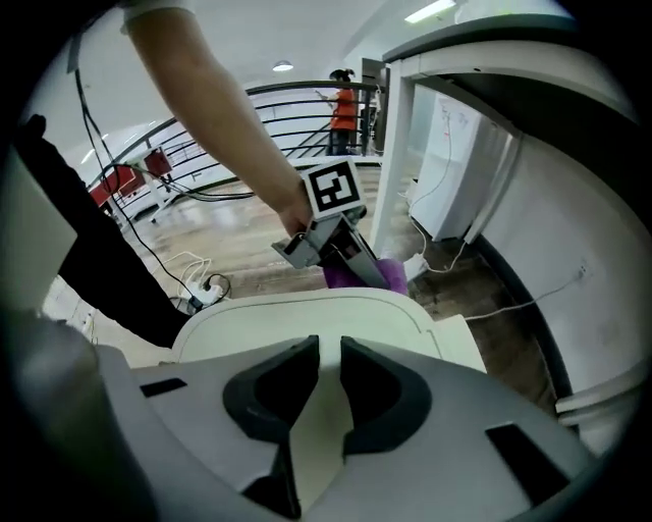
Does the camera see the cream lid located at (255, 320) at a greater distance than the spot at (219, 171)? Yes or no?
No
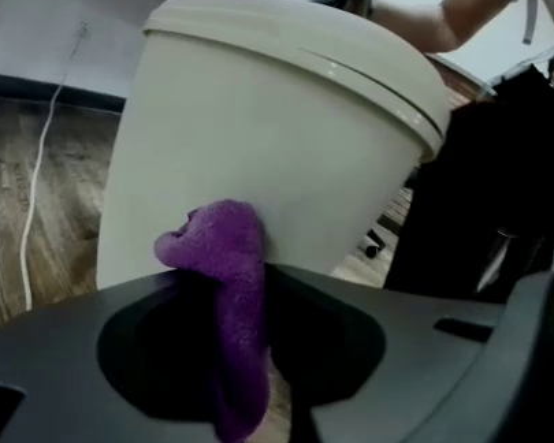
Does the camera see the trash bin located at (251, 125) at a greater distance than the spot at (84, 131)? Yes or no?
No
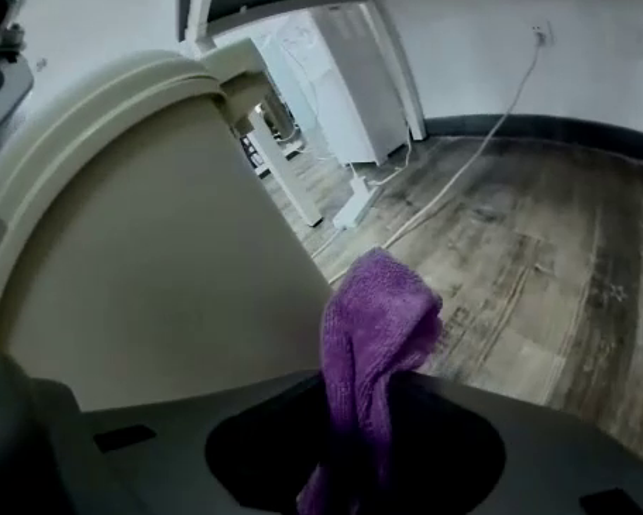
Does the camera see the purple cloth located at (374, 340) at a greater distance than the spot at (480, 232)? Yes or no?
No
